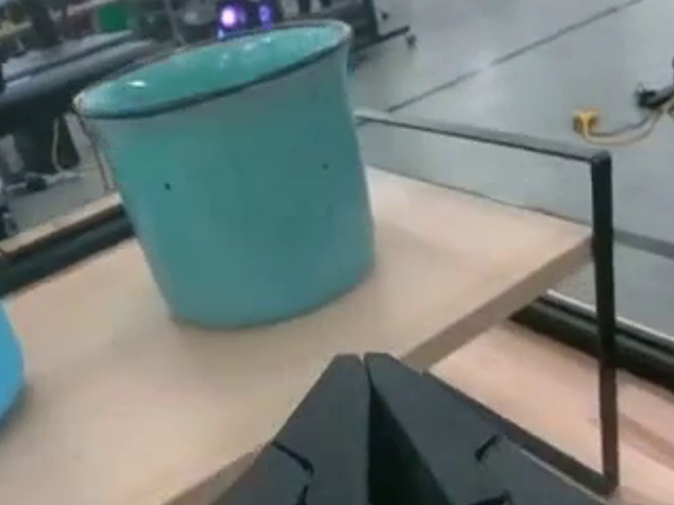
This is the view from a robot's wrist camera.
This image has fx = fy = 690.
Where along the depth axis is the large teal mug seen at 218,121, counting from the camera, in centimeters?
22.9 centimeters
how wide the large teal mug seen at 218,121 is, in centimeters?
9.2 centimeters
